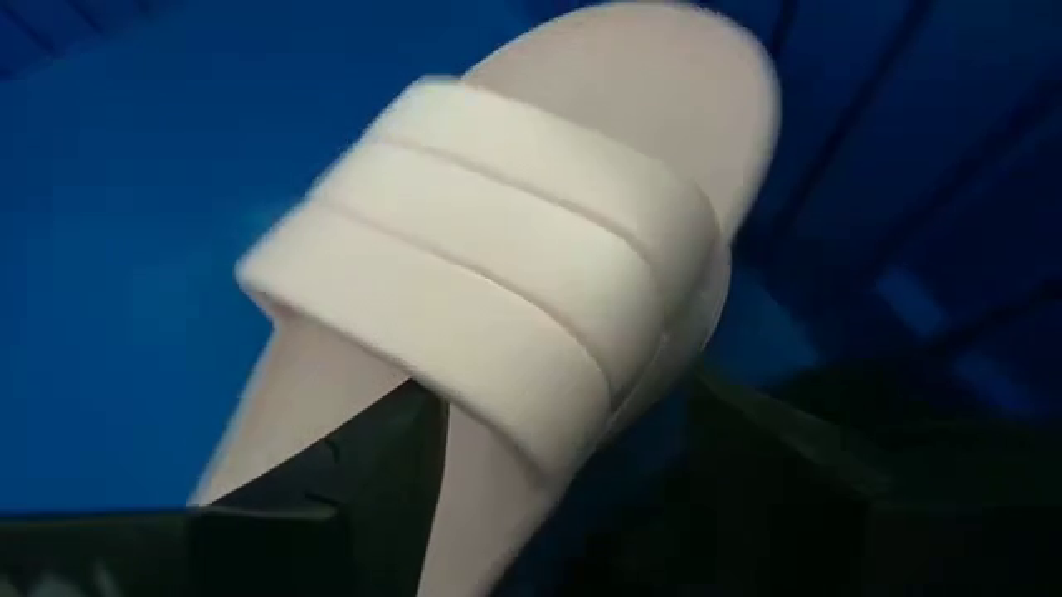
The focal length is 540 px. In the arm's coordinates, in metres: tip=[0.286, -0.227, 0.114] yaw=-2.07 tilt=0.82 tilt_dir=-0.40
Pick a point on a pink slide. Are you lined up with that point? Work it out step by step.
Pink slide: pixel (496, 299)
Going straight down, the gripper lands at: (580, 387)
Gap right in the picture ~ -0.016 m
Gap up in the picture ~ 0.017 m
Picture right, in the arm's axes = (cos(yaw), sin(yaw)) = (cos(-2.07), sin(-2.07)) = (-0.479, -0.878)
Picture up, in the arm's axes = (-sin(yaw), cos(yaw)) = (0.878, -0.479)
Move = gap right * picture right + gap up * picture up = -0.016 * (-0.479, -0.878) + 0.017 * (0.878, -0.479) = (0.023, 0.006) m
Goal = tip + move = (0.286, -0.227) + (0.023, 0.006) = (0.309, -0.221) m
Length of the move = sqrt(0.023**2 + 0.006**2) = 0.024 m
Lined up (within 0.02 m)? 0.024 >= 0.02, so no
